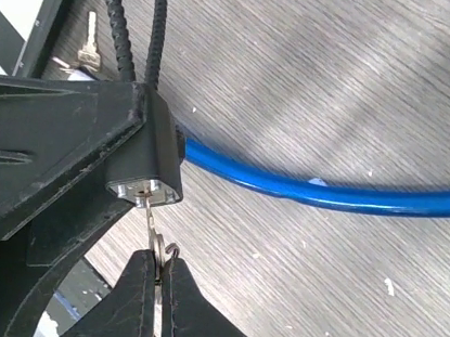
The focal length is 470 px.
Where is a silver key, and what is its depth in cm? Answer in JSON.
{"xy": [89, 57], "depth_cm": 30.6}
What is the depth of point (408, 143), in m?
0.213
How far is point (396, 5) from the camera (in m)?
0.197
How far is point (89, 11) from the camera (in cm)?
29.6
